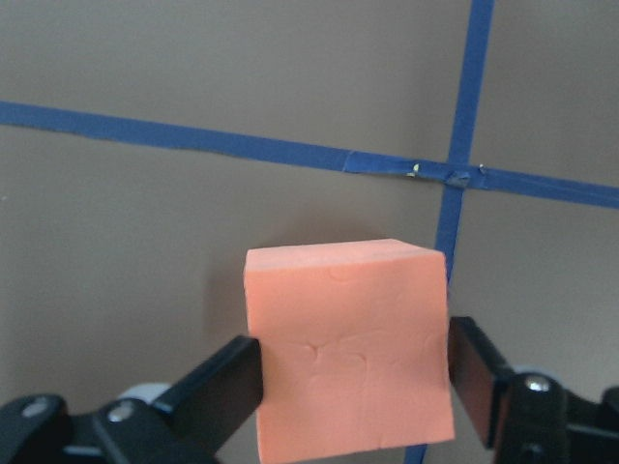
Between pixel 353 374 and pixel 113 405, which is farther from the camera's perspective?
pixel 353 374

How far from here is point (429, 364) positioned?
0.471ft

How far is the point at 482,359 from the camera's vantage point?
0.124m

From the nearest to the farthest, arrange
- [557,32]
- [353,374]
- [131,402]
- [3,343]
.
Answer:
[131,402] → [353,374] → [3,343] → [557,32]

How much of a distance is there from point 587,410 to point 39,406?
4.70 inches

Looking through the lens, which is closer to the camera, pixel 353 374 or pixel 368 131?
pixel 353 374

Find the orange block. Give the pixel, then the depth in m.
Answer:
(348,348), 0.141 m

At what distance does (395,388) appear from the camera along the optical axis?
0.143m

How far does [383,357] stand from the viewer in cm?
14.2

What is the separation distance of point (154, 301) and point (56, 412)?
0.091m

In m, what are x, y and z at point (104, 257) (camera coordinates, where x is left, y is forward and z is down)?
(0.087, 0.184, 0.011)

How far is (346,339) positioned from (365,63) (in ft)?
0.387

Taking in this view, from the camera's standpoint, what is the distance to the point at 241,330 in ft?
0.631

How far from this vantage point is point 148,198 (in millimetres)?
185

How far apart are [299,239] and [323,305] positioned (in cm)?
5.7

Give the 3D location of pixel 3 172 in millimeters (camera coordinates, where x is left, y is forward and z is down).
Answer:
(124, 178, -23)

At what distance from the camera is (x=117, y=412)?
9.9cm

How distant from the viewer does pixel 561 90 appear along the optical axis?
0.669 feet
